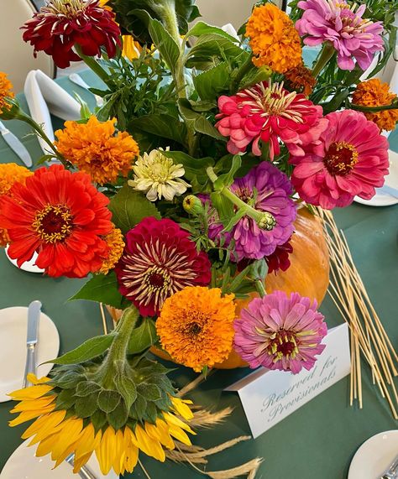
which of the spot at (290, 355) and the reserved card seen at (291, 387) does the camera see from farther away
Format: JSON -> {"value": "reserved card seen at (291, 387)"}
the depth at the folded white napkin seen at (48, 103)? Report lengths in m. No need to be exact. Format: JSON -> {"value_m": 1.20}
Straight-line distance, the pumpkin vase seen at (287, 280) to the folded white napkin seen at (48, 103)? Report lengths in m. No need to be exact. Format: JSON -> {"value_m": 0.62}
